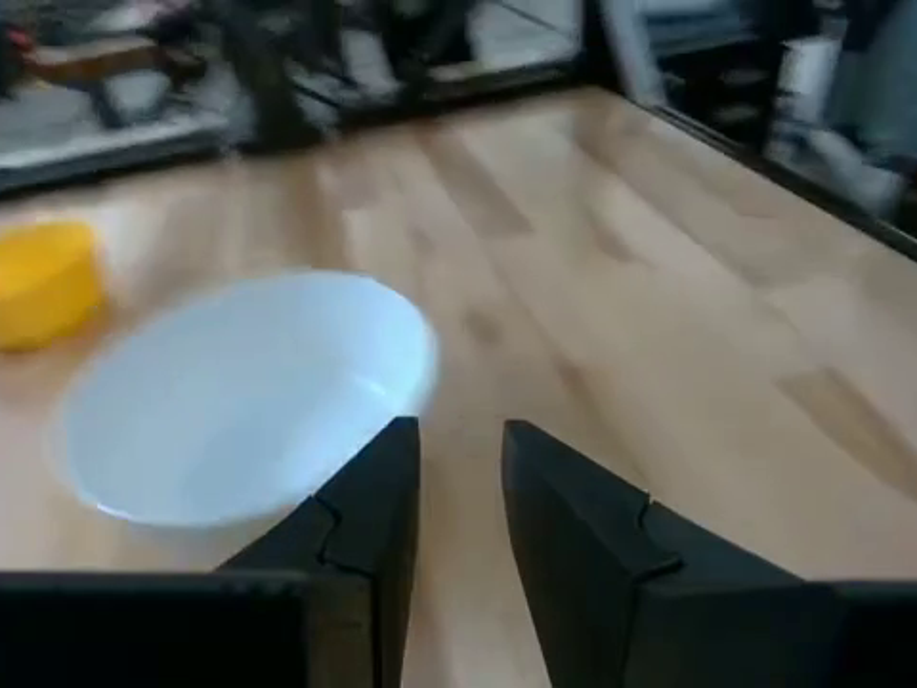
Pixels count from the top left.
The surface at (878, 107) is 5.1 cm above the table.
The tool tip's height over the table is 13.5 cm.
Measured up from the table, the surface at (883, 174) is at 2.7 cm.
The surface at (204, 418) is 1.6 cm above the table.
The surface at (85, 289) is 2.5 cm above the table.
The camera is 21.7 cm above the table.
